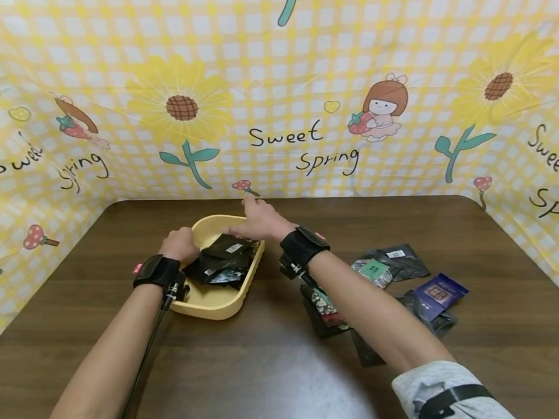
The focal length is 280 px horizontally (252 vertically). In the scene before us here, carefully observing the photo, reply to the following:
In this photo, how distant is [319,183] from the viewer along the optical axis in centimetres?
76.0

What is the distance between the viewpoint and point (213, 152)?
629 mm

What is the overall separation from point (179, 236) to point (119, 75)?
0.322 meters

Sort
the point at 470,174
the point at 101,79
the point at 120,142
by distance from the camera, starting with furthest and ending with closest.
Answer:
the point at 470,174
the point at 120,142
the point at 101,79

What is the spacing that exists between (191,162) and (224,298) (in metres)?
0.346

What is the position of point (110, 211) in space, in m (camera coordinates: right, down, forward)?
(-0.471, 0.005, 0.784)

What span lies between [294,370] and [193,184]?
52.1 centimetres

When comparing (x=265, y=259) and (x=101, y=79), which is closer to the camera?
(x=101, y=79)

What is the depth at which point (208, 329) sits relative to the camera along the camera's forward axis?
1.596 feet

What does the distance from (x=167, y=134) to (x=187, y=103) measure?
0.091 metres

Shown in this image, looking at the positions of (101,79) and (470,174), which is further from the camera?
(470,174)

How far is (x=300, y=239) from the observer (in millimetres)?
406

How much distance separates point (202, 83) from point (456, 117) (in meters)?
0.523

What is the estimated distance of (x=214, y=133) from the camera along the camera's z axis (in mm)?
591

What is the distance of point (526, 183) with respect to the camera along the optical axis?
0.580m

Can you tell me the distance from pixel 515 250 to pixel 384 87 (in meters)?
0.470

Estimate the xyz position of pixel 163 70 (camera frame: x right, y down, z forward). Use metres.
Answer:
(-0.195, -0.258, 0.472)

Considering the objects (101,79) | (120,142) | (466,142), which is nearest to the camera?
(101,79)

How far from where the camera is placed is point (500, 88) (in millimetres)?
577

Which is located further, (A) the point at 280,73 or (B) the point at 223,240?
(B) the point at 223,240

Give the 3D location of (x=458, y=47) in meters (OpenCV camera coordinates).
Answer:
(0.315, -0.319, 0.507)

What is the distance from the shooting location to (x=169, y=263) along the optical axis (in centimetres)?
45.2

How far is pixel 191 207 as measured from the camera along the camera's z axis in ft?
2.768
